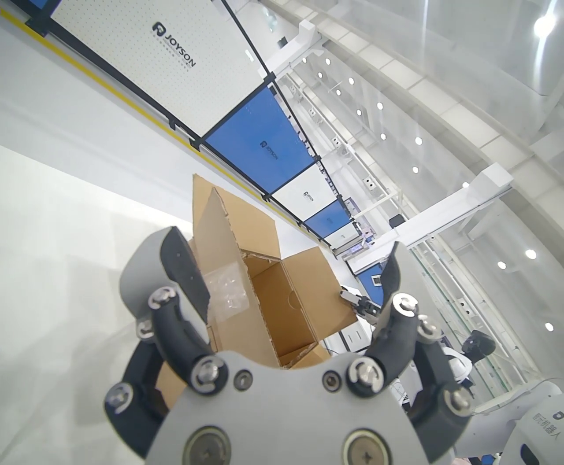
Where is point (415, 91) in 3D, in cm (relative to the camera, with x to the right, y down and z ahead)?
(312.4, -346.1, 491.8)

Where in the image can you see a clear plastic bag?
(225,291)

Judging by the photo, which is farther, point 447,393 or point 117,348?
point 117,348

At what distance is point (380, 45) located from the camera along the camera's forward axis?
17.890 ft

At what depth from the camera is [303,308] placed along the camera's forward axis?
54.8 centimetres

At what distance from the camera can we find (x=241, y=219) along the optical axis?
489 millimetres

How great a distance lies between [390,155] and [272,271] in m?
7.59

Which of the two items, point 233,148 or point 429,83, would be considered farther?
point 429,83

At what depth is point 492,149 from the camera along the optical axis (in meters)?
4.04

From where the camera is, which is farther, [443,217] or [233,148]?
[443,217]

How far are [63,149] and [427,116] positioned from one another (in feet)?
21.89

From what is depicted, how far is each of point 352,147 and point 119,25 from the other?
6951mm

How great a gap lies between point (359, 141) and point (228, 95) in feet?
20.32

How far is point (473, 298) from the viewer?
5.87 metres

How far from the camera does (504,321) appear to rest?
5.32m

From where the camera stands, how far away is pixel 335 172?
707.6 centimetres

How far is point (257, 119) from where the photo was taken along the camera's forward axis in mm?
2456

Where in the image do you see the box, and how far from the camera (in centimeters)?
(282, 291), 58.5 centimeters

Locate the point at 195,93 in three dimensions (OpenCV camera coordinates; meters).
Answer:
(-0.906, -1.381, 2.014)
